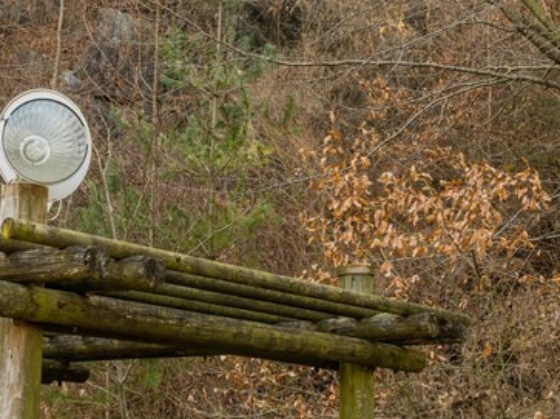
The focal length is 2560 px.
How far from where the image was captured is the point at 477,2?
21.6 m

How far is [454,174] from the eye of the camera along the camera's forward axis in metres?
26.0

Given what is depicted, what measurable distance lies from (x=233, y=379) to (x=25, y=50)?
14.1 meters

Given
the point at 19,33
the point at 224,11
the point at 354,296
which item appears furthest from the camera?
the point at 19,33

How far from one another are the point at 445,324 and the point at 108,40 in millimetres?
19401

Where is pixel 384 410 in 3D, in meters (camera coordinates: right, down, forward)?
(0.78, 1.50, 19.00)

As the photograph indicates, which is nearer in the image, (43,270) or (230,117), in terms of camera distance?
(43,270)

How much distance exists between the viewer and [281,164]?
25428 millimetres

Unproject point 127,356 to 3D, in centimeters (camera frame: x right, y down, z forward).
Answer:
(-79, 76, 1318)

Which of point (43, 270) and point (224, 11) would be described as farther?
point (224, 11)

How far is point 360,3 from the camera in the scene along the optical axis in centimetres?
2589

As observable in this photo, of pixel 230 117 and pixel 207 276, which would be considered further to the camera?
pixel 230 117

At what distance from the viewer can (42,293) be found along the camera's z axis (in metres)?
8.79

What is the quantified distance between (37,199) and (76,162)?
36cm

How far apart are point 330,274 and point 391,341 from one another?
7612mm

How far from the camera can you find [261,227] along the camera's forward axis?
2275 centimetres

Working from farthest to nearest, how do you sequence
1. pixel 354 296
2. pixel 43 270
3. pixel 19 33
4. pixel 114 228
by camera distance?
pixel 19 33
pixel 114 228
pixel 354 296
pixel 43 270

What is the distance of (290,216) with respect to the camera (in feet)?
76.5

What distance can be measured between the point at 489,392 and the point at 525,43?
567 centimetres

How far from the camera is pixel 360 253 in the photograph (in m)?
19.1

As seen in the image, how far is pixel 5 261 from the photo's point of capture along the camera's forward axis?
28.2 ft

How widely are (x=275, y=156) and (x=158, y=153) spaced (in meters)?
4.28

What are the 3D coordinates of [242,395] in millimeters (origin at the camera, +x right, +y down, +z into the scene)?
(-295, 1483, 20393)
